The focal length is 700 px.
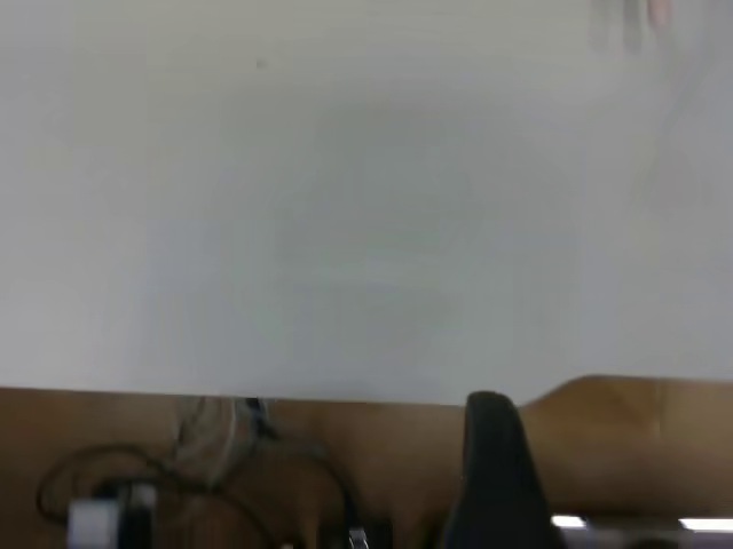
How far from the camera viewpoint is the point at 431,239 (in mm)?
469

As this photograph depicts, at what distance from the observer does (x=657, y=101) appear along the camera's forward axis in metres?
0.483

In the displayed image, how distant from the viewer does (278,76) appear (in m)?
0.492

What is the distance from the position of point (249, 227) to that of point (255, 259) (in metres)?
0.023

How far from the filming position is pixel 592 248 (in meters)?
0.466

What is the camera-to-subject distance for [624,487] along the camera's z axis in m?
0.879

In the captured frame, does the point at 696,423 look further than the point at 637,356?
Yes

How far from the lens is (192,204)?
18.73 inches

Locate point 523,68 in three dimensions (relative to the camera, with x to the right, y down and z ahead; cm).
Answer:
(10.4, -15.0, 48.9)

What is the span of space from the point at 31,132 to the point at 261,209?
0.554 ft

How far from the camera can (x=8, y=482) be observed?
846 millimetres

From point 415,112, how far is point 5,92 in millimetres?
286

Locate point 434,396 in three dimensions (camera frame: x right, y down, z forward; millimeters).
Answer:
(39, 73, 453)

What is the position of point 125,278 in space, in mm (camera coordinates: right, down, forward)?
(-165, -3, 468)

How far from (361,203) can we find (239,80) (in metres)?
0.123

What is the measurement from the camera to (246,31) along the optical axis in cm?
49.9

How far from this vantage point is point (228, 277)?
1.531 ft

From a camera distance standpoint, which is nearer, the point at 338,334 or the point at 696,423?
the point at 338,334

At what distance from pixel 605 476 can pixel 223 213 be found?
63.1 centimetres

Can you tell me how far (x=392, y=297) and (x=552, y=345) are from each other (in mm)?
109

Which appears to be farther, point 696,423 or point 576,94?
point 696,423
